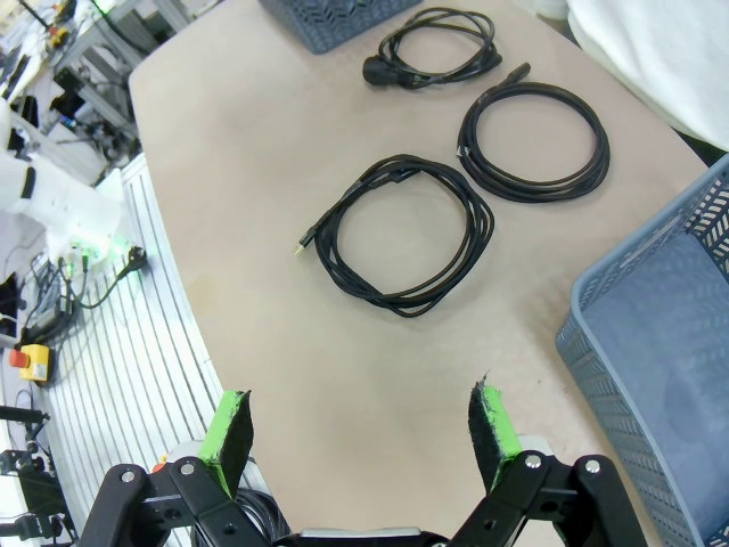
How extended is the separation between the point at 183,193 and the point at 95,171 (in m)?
1.925

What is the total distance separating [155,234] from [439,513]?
0.670 metres

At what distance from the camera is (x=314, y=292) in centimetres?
42.4

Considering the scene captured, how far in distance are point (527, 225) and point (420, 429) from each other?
22.1 centimetres

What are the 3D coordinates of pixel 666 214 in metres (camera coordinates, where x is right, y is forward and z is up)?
(0.213, 0.232, 0.046)

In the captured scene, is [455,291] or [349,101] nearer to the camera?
[455,291]

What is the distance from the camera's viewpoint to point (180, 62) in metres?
0.643

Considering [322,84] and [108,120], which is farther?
[108,120]

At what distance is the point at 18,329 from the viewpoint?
791mm

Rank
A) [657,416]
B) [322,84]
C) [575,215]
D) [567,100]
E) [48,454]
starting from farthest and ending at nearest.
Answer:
[48,454] → [322,84] → [567,100] → [575,215] → [657,416]

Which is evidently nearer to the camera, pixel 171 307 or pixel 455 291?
pixel 455 291

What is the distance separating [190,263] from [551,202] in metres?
0.421

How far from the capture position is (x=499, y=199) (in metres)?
0.400

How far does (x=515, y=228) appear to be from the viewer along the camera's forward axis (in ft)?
1.267

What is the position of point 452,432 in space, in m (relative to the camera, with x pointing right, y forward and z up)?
(0.080, 0.346, -0.135)

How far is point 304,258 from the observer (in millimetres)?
439

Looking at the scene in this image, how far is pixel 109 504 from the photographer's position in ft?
0.233

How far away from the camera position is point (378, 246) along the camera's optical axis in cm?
42.0

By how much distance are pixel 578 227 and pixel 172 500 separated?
40.0 cm

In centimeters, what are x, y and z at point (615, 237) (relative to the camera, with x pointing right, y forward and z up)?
(25.0, 35.5, 4.3)

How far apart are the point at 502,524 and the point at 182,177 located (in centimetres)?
57.9

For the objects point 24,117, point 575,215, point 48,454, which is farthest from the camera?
point 24,117

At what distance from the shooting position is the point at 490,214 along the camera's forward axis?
14.87 inches
